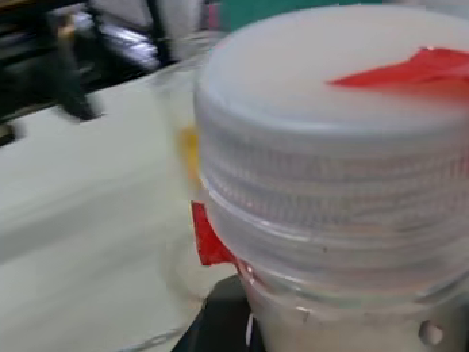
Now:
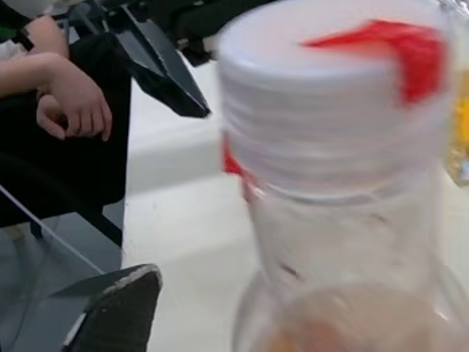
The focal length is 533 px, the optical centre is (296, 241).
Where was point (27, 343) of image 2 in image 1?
on the gripper
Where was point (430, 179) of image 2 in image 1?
moved
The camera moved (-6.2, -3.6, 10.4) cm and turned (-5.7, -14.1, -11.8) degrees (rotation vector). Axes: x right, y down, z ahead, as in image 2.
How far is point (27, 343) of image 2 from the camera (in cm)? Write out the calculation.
In image 1: it moves with the camera, so can't triangulate
Depth by eye: about 6.8 cm
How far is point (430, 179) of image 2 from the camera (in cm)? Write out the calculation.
In image 1: it moved, so can't triangulate
Depth by eye: about 9.8 cm
